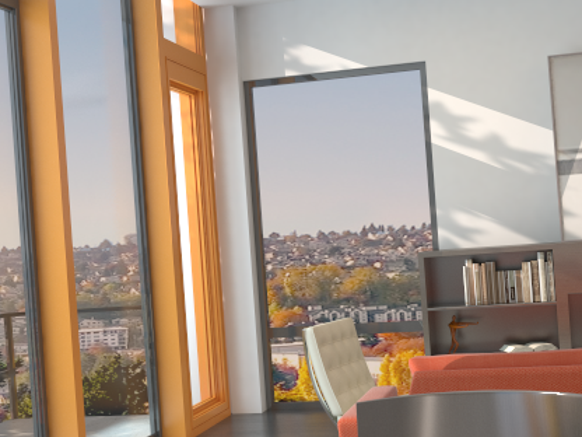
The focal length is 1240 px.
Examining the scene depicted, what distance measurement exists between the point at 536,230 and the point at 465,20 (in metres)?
1.63

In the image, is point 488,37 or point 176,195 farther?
point 488,37

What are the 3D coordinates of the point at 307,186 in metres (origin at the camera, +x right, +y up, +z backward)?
(0.12, 0.24, -9.70)

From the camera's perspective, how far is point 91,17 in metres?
7.66

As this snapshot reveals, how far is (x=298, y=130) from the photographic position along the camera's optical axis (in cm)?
971

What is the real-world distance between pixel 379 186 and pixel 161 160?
1990mm

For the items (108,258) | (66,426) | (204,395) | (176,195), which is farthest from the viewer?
(204,395)

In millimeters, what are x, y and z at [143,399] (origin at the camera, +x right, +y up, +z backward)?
(-971, -1193, -8097)

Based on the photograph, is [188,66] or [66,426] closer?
[66,426]

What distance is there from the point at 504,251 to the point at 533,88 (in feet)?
4.48

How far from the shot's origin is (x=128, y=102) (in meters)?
8.24

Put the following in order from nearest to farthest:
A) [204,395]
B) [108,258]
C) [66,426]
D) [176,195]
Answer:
1. [66,426]
2. [108,258]
3. [176,195]
4. [204,395]

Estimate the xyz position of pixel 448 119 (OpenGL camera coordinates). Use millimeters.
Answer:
(1158, 732, -9417)

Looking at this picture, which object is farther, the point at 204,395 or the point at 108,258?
the point at 204,395

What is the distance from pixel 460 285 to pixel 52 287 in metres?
3.75

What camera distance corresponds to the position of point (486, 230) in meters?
9.36

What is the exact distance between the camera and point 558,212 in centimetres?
926

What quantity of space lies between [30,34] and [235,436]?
3.33 meters

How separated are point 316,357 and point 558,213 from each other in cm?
314

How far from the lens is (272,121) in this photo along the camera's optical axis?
975cm

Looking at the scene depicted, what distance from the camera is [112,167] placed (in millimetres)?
7838

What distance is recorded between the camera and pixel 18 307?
6.24 m

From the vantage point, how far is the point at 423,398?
272cm
